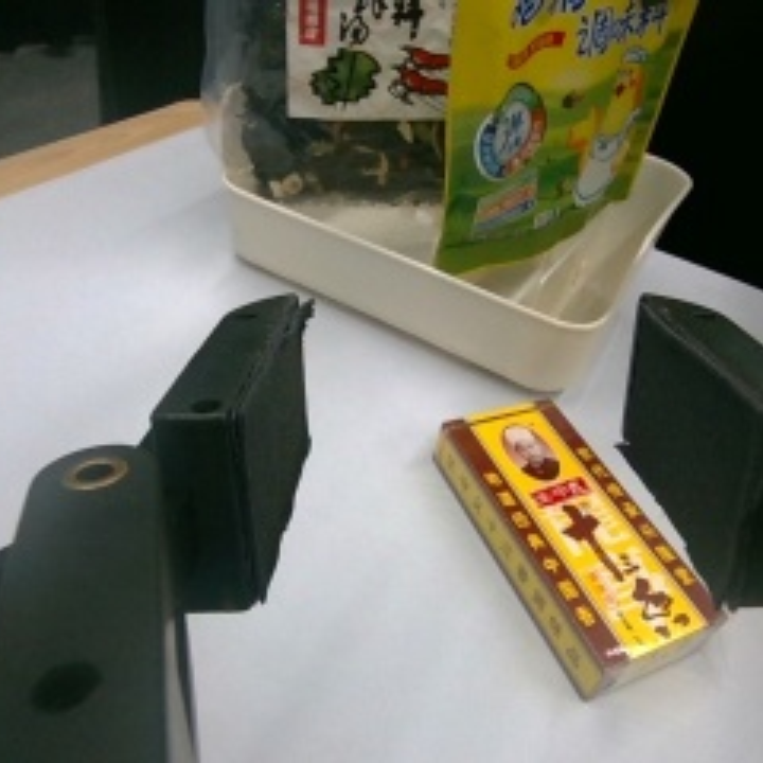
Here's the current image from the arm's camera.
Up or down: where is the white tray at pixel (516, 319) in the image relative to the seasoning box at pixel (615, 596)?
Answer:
up
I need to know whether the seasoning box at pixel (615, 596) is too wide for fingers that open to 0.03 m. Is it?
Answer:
yes
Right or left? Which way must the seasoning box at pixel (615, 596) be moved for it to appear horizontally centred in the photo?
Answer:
left
